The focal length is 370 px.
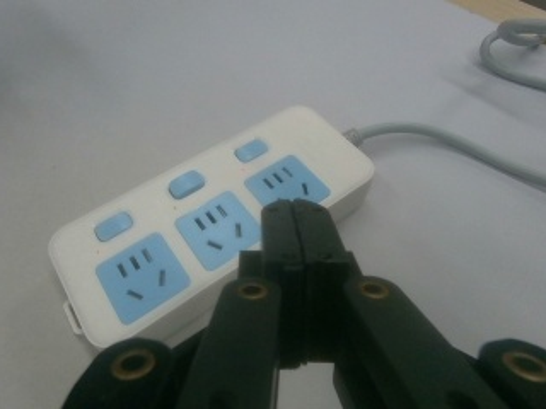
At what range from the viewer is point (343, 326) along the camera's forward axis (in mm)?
73

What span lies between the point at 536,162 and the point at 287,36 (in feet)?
0.696

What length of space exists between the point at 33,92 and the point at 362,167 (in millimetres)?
254

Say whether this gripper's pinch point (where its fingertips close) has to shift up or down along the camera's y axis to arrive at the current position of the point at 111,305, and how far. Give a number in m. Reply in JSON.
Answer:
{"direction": "down", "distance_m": 0.038}

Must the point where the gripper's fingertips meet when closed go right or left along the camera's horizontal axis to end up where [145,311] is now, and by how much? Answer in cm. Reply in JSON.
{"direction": "left", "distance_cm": 6.0}

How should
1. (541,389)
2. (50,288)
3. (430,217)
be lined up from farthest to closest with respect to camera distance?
(430,217), (50,288), (541,389)

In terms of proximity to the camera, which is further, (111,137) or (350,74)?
(350,74)

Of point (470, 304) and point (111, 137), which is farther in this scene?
point (111, 137)

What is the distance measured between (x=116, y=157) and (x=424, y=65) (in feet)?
0.810

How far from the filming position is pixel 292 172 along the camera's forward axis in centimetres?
20.2

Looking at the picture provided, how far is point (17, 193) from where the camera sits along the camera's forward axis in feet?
0.744

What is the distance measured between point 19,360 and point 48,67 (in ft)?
0.761

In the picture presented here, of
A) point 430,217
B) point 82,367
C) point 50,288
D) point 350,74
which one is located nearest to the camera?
point 82,367

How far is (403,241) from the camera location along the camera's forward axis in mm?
214

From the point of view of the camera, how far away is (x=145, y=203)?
0.623ft

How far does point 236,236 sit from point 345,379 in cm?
11.3

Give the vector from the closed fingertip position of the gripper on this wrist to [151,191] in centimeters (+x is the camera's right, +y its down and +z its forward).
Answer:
(-6.9, -1.3, 8.1)

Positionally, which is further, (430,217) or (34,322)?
(430,217)

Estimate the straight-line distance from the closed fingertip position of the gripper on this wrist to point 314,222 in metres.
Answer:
0.011

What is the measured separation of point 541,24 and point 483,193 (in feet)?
0.372

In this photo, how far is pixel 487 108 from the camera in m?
0.276

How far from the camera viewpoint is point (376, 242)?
0.699ft

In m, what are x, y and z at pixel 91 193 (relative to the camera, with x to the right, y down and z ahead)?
(-0.114, -0.007, 0.229)

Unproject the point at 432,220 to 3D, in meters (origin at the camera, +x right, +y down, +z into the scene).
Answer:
(0.094, 0.010, 0.222)

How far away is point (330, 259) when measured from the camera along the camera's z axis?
8.3cm

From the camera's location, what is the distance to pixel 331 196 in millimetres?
194

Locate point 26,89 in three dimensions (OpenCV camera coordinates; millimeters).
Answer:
(-192, -90, 280)
